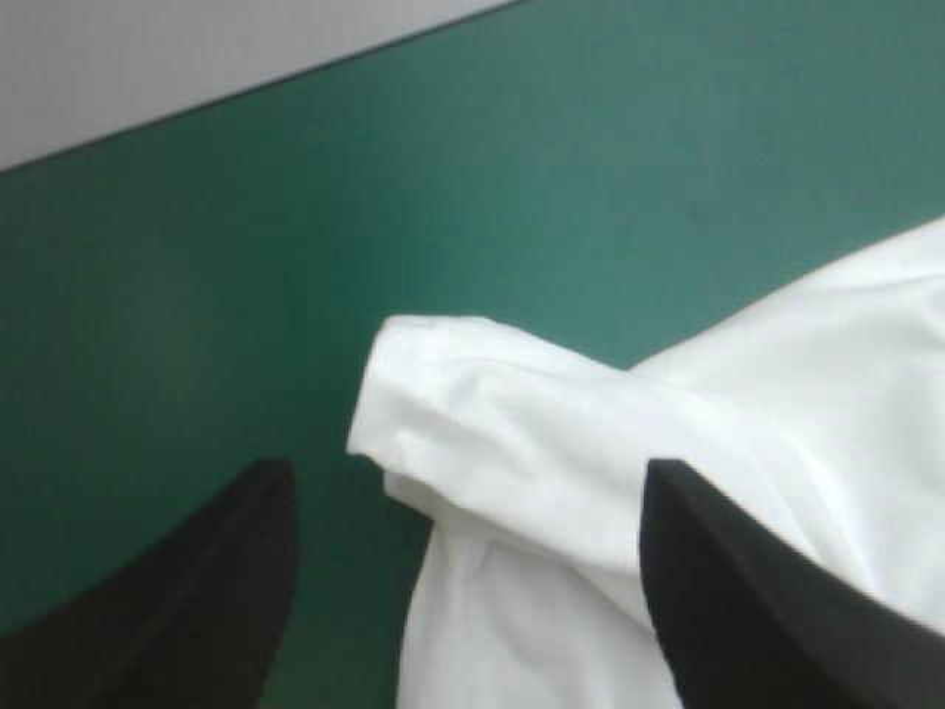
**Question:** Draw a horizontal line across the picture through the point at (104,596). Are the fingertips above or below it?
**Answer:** Above

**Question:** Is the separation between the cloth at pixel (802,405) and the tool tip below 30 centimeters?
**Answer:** Yes

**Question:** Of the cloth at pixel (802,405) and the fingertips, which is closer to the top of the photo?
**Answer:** The cloth at pixel (802,405)

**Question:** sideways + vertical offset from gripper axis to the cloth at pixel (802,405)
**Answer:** Right: 11.4 centimeters, then down: 4.4 centimeters

